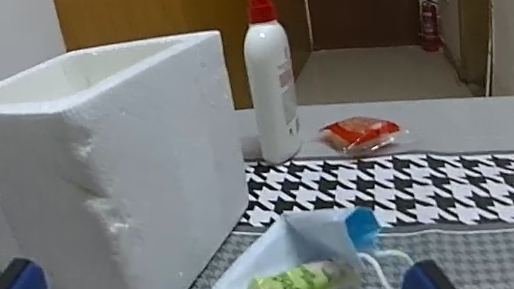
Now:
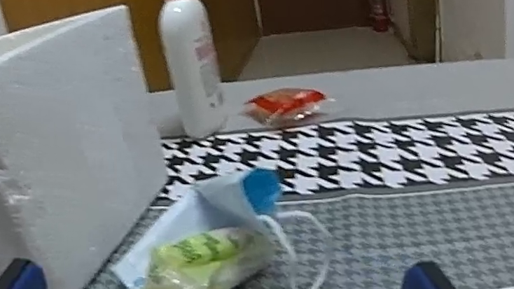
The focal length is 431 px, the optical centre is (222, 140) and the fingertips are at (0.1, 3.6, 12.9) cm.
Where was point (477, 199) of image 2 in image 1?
out of view
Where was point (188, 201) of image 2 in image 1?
[278, 231]
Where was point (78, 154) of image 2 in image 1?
[175, 182]
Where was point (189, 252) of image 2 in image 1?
[289, 285]
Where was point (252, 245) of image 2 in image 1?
[343, 278]
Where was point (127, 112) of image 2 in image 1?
[218, 140]
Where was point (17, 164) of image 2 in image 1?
[120, 192]
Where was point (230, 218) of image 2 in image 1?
[324, 252]
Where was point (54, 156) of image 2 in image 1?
[153, 184]
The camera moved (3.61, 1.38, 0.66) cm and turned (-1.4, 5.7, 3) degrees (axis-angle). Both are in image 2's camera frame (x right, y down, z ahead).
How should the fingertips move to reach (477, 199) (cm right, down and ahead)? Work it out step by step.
In image 1: out of view, so can't triangulate
Depth ≈ 27.0 cm
Right of the camera ≈ 18.4 cm
Down from the camera ≈ 4.3 cm
Offset = (right, down, depth) - fingertips = (18.4, 4.3, 27.0) - (0.1, 3.6, 12.9) = (18.3, 0.7, 14.1) cm
Is that point where the fingertips would close? no
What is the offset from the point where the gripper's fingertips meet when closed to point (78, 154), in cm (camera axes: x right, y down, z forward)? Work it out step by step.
In image 1: (175, 182)
Lens distortion: too large to triangulate
Depth ≈ 27.0 cm
Right of the camera ≈ -9.4 cm
Down from the camera ≈ 1.0 cm
Offset = (right, down, depth) - fingertips = (-9.4, 1.0, 27.0) - (0.1, 3.6, 12.9) = (-9.5, -2.6, 14.1) cm
Is that point where the fingertips would close? no
